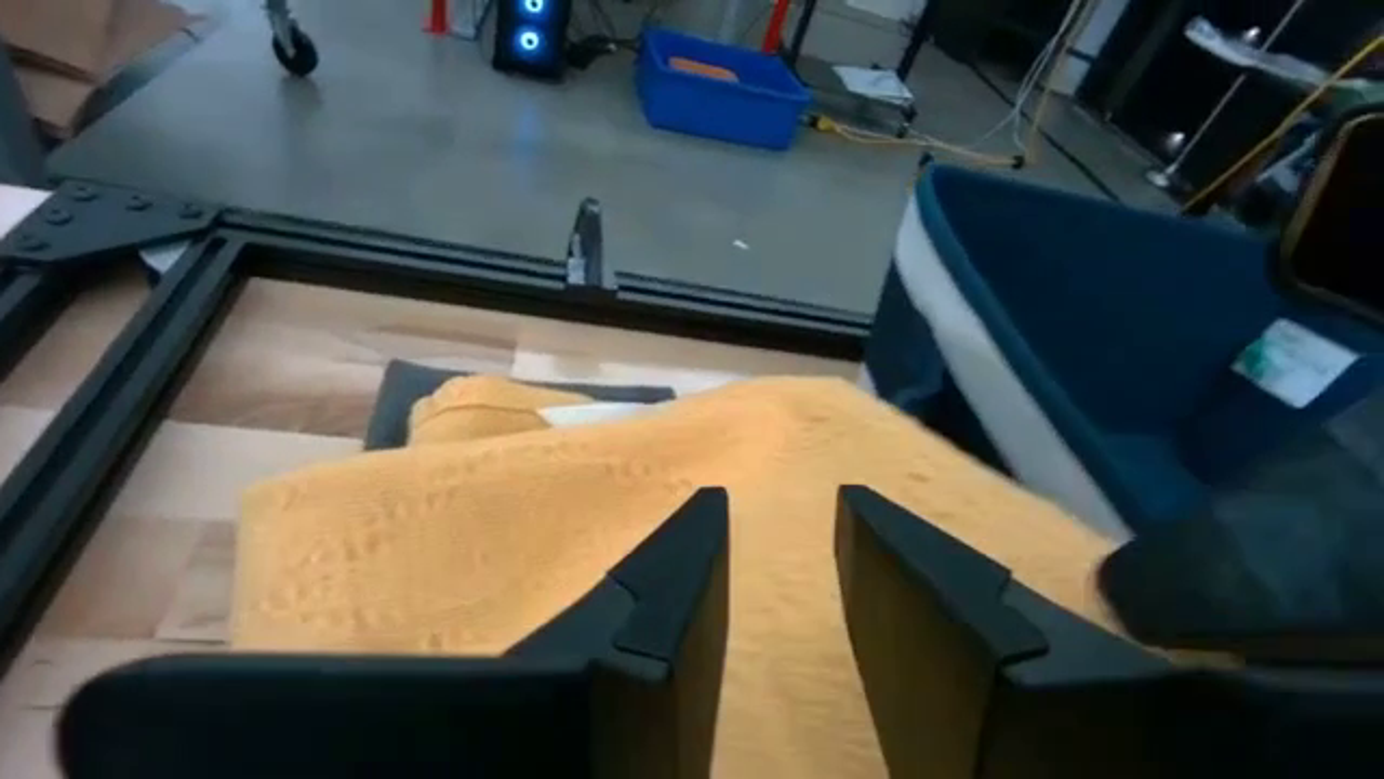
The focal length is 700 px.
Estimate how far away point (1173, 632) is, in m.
0.101
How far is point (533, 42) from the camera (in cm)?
222.4
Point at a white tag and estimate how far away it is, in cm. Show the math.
Location: (1289, 360)
Edges: (1275, 394), (1312, 333)
Apparent span = √((1312 − 1275)² + (394 − 333)²) = 71 px
Real span ≈ 3.5 cm
Depth = focal length × real span ÷ apparent span = 700 × 3.5 ÷ 71 = 34.5 cm
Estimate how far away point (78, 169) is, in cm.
146.1
